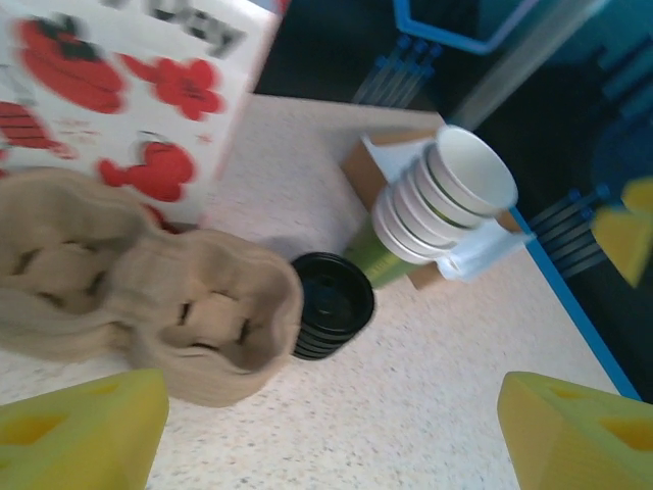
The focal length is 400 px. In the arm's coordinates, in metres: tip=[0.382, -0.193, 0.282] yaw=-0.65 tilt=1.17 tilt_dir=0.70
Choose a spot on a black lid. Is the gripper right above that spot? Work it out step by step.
Black lid: at (339, 295)
Where the gripper would land: (156, 487)
Error right in the picture: about 0.118 m
Error up in the picture: about 0.162 m
Picture right, in the arm's axes = (cos(yaw), sin(yaw)) = (cos(-0.65), sin(-0.65)) = (0.796, -0.605)
Picture up, in the arm's axes = (-sin(yaw), cos(yaw)) = (0.605, 0.796)
Move = error right * picture right + error up * picture up = 0.118 * (0.796, -0.605) + 0.162 * (0.605, 0.796) = (0.192, 0.058) m
New position = tip + move = (0.382, -0.193) + (0.192, 0.058) = (0.574, -0.135) m
Distance to move = sqrt(0.192^2 + 0.058^2) = 0.201 m
Lined up (within 0.02 m)? 0.201 >= 0.02, so no
